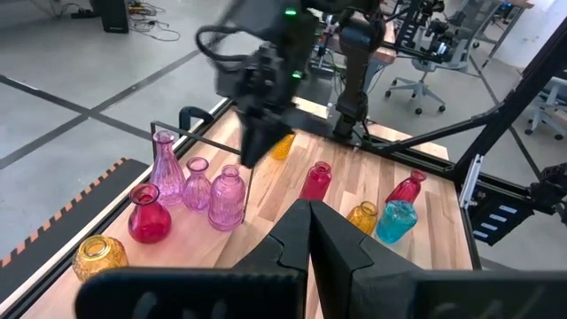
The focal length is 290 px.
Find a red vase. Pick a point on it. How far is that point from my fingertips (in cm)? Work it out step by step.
Where the fingertips would meet: at (311, 211), depth ≈ 11.0 cm
Red vase: at (317, 180), depth ≈ 58.4 cm
Forward = object depth - fingertip depth = 58.4 - 11.0 = 47.4 cm
Right of the fingertips ≈ 5.6 cm
Down from the fingertips ≈ 1.9 cm
Total distance = √(forward² + right² + down²) = √(47.4² + 5.6² + 1.9²) = 47.8 cm
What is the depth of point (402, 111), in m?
3.12
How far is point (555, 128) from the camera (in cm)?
343.3
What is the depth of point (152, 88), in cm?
243.9
